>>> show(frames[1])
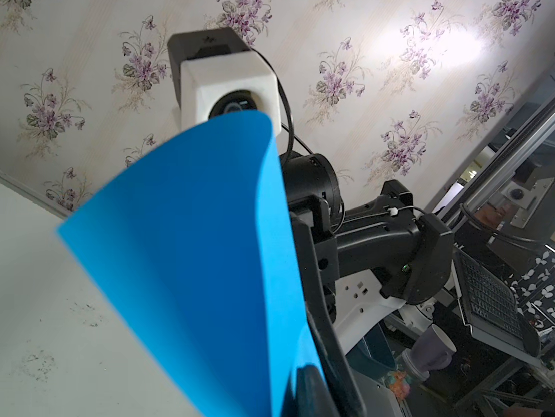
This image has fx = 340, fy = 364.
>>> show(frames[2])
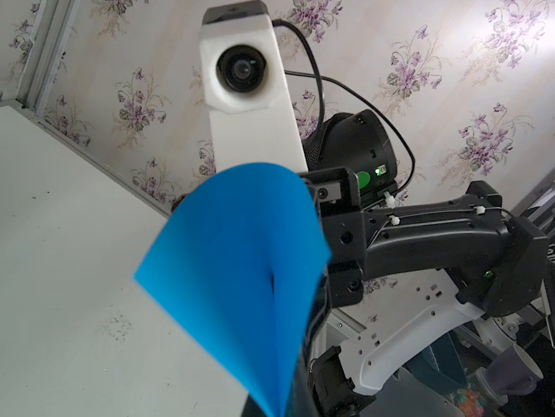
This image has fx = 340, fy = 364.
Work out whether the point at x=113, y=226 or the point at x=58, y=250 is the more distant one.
the point at x=113, y=226
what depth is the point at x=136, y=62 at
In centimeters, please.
72.3 centimeters
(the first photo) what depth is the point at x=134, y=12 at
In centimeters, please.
63.0 centimeters
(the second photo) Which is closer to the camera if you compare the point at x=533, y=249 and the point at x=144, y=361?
the point at x=533, y=249
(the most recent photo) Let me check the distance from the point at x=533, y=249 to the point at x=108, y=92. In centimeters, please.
81.7 centimeters
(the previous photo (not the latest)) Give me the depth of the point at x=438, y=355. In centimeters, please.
92.9 centimeters
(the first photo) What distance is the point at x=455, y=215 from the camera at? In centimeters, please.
76.5 centimeters
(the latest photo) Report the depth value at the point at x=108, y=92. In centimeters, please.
75.6 centimeters
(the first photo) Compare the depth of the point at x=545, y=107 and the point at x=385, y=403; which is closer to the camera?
the point at x=545, y=107
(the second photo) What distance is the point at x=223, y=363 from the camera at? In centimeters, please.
7.3 centimeters
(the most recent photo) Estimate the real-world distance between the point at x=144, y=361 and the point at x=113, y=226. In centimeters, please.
24.7 centimeters
